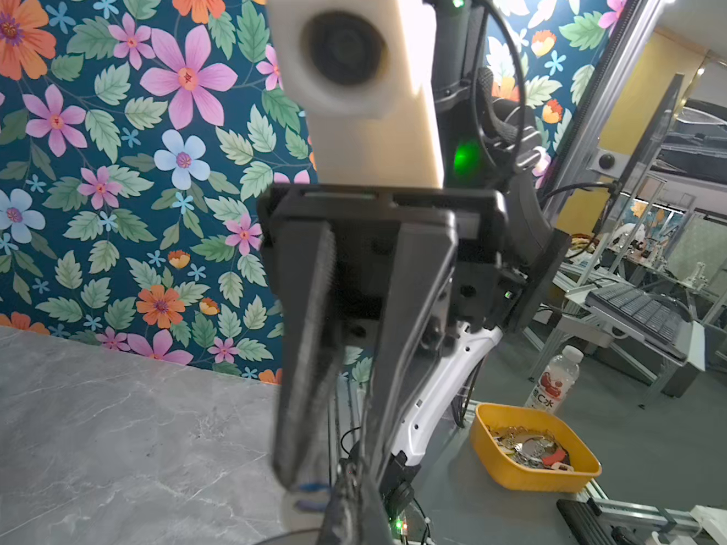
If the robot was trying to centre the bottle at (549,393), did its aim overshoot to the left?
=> Yes.
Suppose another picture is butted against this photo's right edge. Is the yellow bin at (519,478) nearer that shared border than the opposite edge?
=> Yes.
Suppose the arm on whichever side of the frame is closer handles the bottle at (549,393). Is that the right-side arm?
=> Yes.
